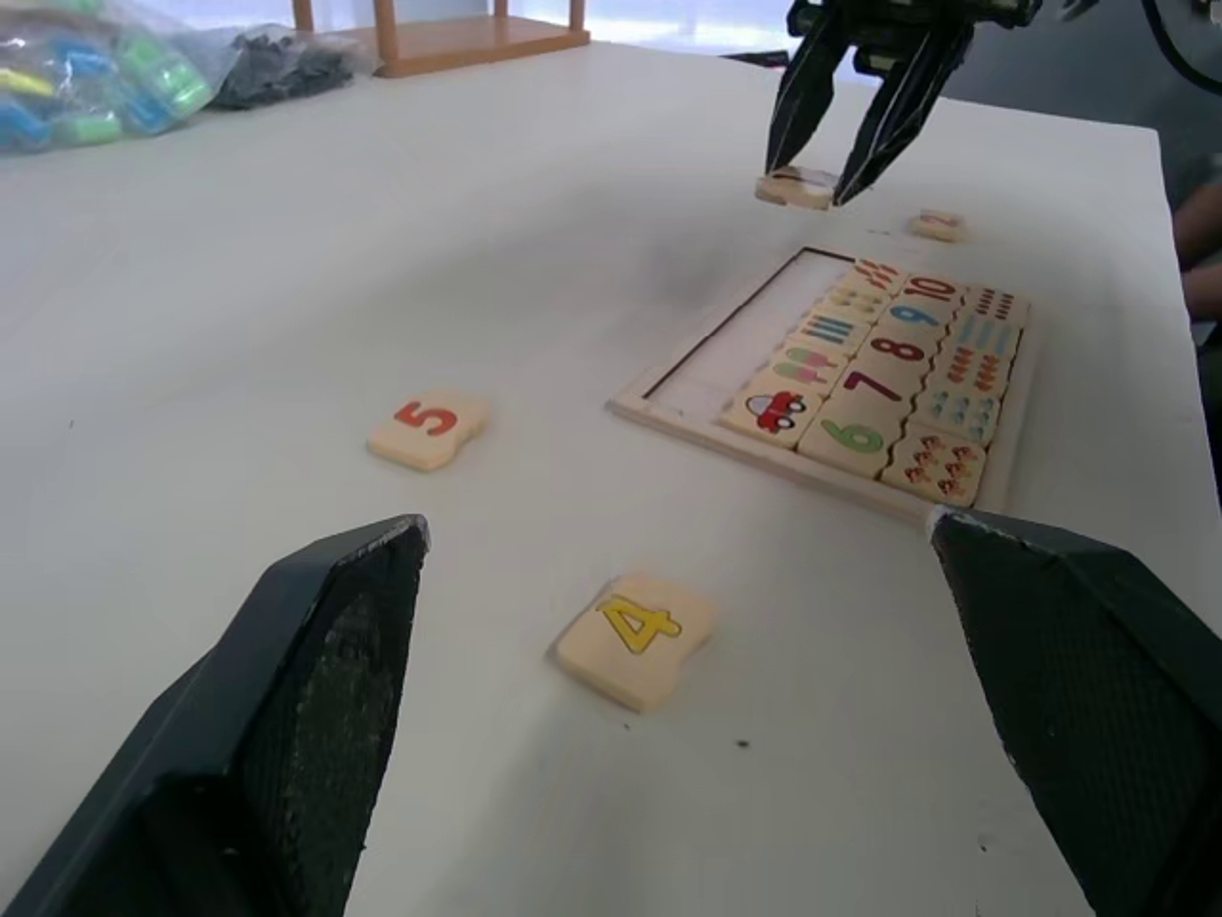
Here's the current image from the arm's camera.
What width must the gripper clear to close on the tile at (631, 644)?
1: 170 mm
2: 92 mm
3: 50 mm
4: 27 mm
4
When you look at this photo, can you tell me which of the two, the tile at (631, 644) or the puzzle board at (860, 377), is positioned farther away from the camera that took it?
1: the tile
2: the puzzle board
2
